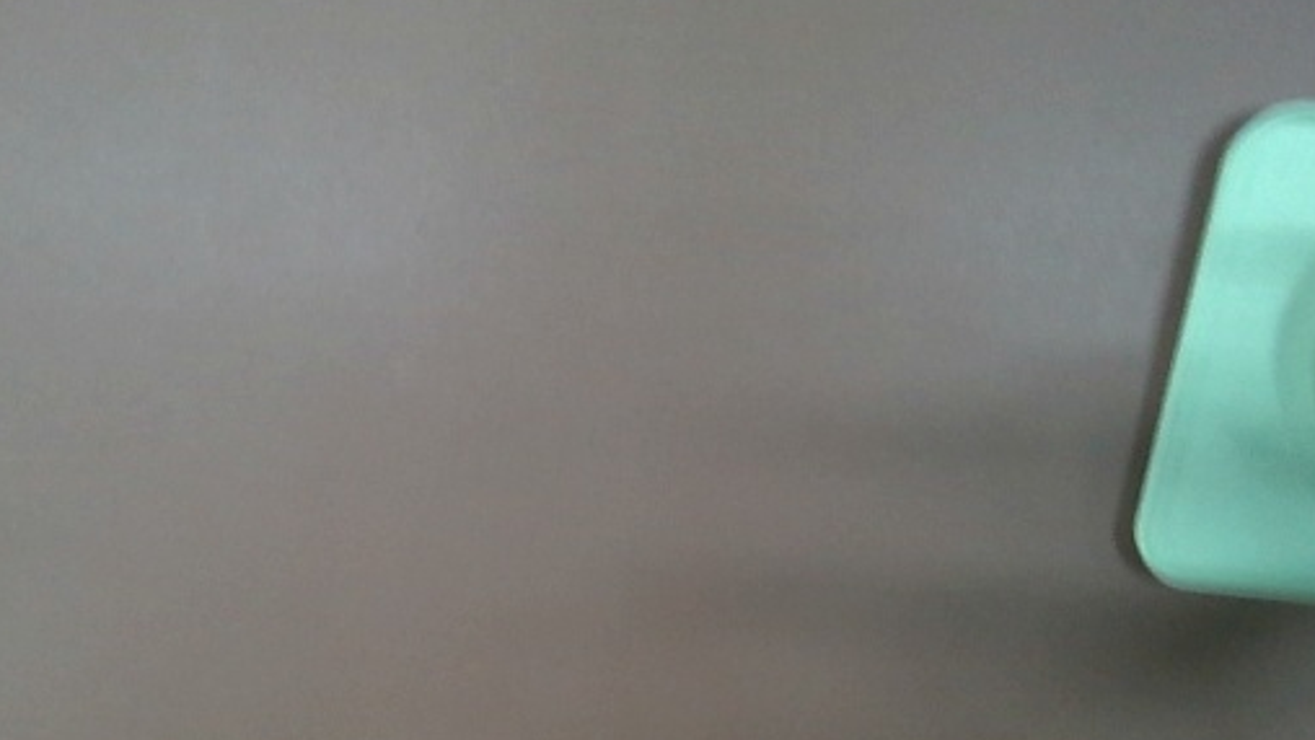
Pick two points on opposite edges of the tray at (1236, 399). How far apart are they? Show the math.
Real size: about 25.9 cm
Edges: (1229, 138), (1229, 593)
Size in pixels = 593 - 138 = 455 px
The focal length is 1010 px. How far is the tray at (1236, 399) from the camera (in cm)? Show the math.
Distance from the camera = focal length * real size / size in pixels = 1010 * 25.9 / 455 = 57.5 cm
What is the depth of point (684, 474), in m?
0.59
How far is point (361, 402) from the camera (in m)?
0.60
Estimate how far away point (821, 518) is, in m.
0.60
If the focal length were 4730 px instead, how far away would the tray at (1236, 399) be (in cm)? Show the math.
Distance from the camera = focal length * real size / size in pixels = 4730 * 25.9 / 455 = 269.2 cm
